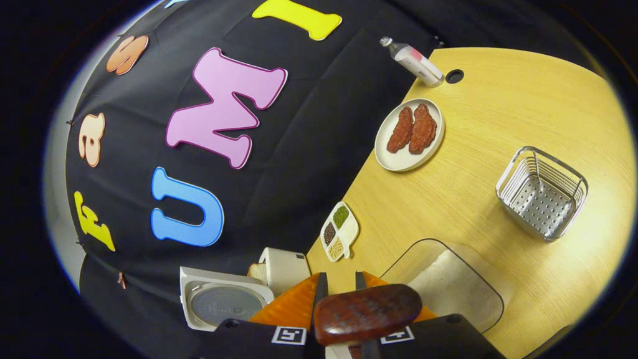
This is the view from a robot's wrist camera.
Measure the straight-line distance from the surface at (438,155) to the surface at (390,184).
14.7 cm.
Measure the straight-line distance from the surface at (233,156) to the surface at (404,169).
49.1 cm.
Measure the straight-line distance from the surface at (382,194) to the surface at (448,106).
29.3 cm.
How far away does the surface at (448,106) sit from the point where this was shot?
35.4 cm.
Less than 80 cm between the lens and the surface at (233,156)? Return a boolean.
True
Which object has the greater depth, the surface at (390,184) or the surface at (400,41)?
The surface at (400,41).
